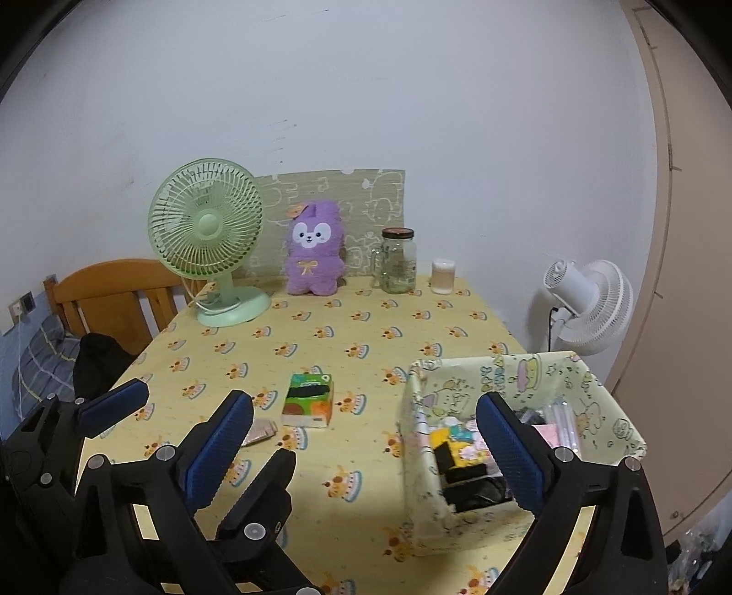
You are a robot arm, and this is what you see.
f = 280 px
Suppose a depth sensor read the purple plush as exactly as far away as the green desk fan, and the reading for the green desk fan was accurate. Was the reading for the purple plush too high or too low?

Too low

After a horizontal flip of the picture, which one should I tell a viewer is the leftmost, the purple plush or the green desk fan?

The purple plush

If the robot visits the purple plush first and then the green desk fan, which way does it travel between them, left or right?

Left

